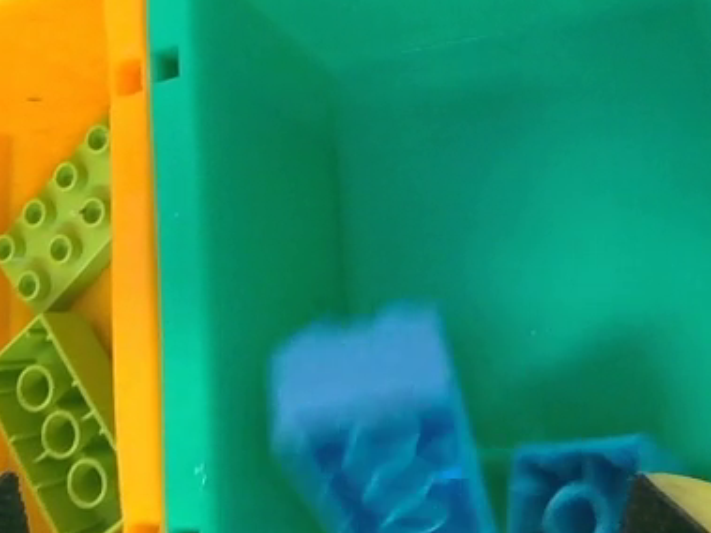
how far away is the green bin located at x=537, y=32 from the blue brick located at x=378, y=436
approx 109 mm
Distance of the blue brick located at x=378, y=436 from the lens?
Depth: 146 mm.
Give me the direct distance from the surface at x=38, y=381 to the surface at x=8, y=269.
~41 mm
